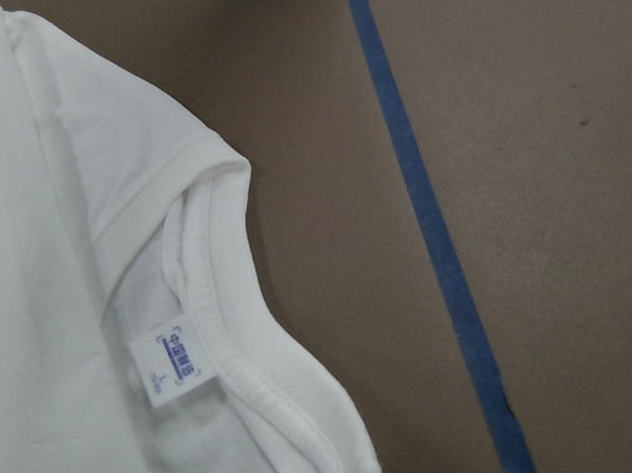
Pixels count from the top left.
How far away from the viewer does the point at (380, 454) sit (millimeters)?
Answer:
183 millimeters
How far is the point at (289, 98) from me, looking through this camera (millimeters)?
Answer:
270 millimeters
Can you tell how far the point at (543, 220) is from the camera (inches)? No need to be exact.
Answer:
9 inches
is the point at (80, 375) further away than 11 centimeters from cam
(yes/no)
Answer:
yes
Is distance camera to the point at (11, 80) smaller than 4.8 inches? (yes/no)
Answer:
no
